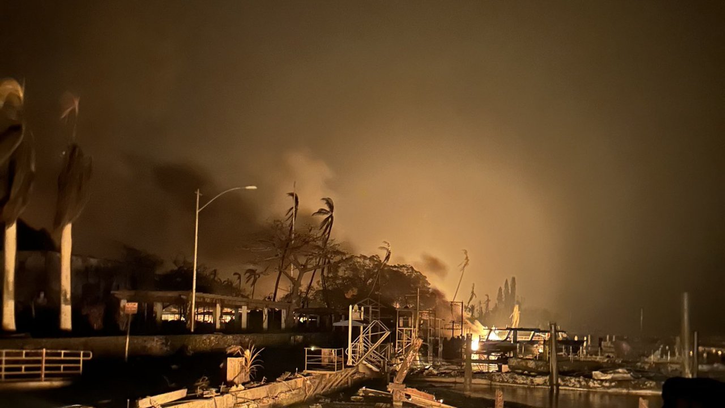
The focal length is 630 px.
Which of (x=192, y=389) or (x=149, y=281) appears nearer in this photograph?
(x=192, y=389)

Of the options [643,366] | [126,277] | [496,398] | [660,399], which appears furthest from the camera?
[643,366]

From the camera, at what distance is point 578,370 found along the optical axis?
63469 mm

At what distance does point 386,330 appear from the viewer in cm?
4694

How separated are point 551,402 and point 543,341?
107ft

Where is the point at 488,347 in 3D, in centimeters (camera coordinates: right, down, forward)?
(1406, 1602, 6975)

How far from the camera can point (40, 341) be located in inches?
945

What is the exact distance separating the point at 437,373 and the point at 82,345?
95.8ft

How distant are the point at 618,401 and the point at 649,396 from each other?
503cm

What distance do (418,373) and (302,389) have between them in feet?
63.9

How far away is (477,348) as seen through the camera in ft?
229

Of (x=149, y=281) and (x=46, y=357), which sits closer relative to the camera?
(x=46, y=357)

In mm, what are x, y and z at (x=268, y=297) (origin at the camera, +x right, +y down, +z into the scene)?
(-11240, 11173, 74500)

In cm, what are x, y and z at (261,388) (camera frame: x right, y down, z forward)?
(-410, 748, 2536)

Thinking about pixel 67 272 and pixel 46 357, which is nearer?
pixel 46 357

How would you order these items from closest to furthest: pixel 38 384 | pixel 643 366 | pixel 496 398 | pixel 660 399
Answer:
pixel 38 384, pixel 496 398, pixel 660 399, pixel 643 366

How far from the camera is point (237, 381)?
24.4 metres

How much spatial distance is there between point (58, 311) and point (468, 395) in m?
26.2

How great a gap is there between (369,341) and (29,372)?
2463 centimetres

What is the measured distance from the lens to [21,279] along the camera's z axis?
42.8 meters

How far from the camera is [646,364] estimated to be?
71.1 meters

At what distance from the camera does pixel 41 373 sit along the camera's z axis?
21.5 metres

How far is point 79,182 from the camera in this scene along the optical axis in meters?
35.5
